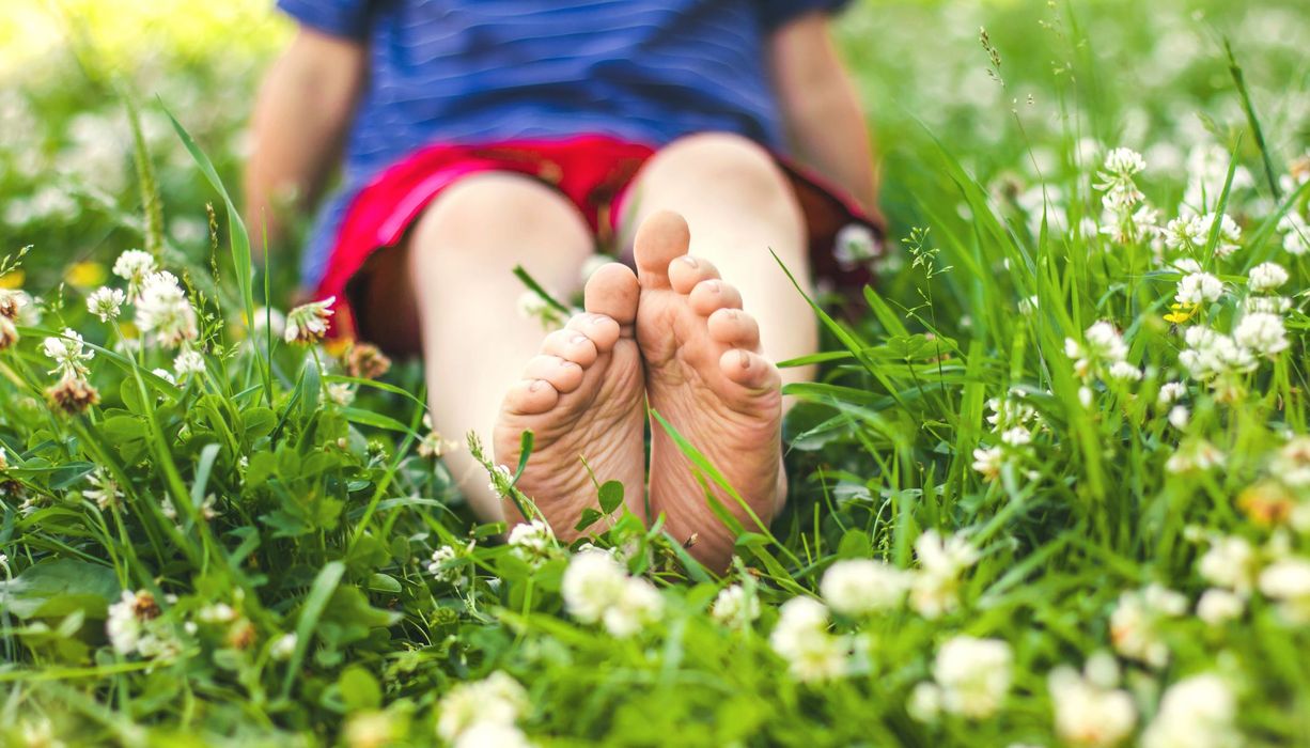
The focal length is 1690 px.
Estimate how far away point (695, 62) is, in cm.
115.5
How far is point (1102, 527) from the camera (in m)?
0.679
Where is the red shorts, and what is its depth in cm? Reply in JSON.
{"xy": [567, 174], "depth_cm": 107.3}
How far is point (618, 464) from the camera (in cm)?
79.4
